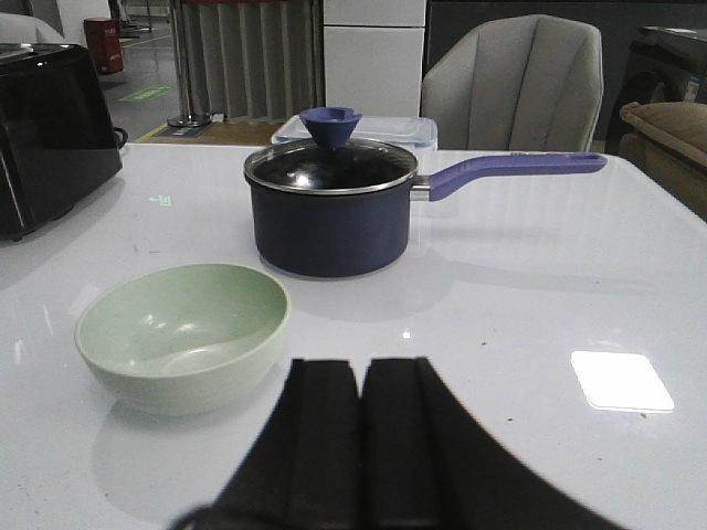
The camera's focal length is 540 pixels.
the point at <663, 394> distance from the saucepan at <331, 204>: 11.5 inches
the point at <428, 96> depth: 60.7 inches
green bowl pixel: <182, 334>
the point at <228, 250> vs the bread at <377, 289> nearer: Not found
